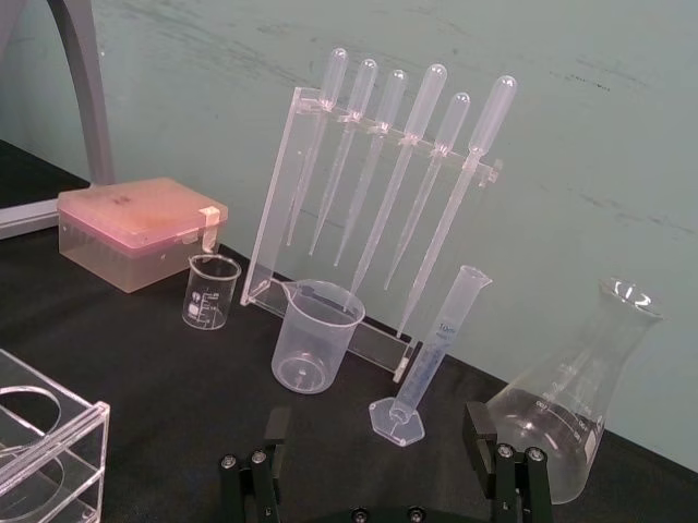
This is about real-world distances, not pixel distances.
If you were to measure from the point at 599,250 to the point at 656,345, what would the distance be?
161 mm

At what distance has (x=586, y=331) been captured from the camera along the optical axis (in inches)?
11.24

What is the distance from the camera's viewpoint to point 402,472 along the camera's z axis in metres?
0.281

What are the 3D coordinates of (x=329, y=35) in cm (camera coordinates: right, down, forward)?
(-3.3, -32.9, 60.2)

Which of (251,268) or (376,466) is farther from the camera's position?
(251,268)

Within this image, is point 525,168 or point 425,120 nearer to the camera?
point 425,120

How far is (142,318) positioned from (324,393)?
0.151 metres

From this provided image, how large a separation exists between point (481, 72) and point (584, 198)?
21.4cm

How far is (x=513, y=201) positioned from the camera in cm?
59.2

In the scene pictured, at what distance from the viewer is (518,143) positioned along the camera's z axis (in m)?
0.567

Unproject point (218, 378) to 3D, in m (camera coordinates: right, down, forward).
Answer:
(-0.094, 0.077, 0.300)

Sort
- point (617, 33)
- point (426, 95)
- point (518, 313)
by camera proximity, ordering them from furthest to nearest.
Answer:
point (518, 313) > point (617, 33) > point (426, 95)

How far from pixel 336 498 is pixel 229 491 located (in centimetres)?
13.2

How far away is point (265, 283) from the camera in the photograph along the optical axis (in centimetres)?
40.7

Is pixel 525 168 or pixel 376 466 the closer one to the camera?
pixel 376 466

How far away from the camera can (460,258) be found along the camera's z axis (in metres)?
0.645

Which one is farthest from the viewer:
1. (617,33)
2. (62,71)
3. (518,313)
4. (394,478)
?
(62,71)

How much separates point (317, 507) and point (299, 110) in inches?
10.42

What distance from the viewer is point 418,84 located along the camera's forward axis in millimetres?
584

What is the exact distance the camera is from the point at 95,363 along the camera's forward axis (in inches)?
10.90

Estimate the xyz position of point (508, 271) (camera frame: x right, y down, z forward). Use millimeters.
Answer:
(227, 5, 626)

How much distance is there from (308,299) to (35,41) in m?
0.848

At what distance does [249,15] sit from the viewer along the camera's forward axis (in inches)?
24.82
